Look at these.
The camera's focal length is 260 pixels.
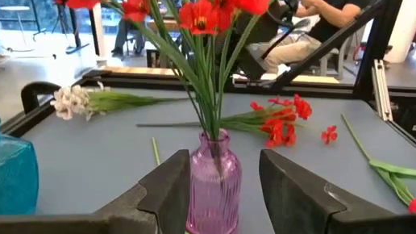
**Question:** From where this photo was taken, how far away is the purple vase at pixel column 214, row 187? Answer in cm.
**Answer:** 25.3 cm

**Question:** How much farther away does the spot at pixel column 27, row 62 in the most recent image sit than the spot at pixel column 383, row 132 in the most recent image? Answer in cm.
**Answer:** 296.9 cm

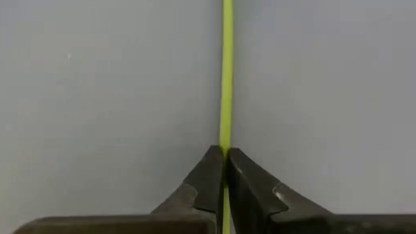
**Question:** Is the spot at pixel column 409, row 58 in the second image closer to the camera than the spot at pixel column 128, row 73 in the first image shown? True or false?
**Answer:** true

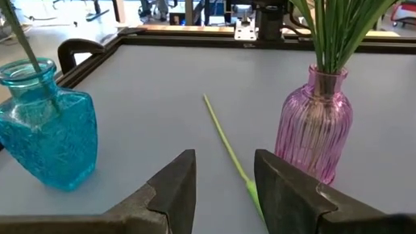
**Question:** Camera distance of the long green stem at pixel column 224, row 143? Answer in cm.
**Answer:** 33.7 cm

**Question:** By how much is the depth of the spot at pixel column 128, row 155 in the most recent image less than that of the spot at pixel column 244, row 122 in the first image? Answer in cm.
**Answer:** 20.4 cm

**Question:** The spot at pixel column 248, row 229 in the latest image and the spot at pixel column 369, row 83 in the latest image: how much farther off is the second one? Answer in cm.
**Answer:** 24.1 cm

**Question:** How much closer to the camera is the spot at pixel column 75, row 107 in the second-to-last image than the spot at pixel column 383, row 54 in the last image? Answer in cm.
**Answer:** 48.9 cm

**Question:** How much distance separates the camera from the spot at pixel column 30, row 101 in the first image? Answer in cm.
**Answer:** 58.5 cm

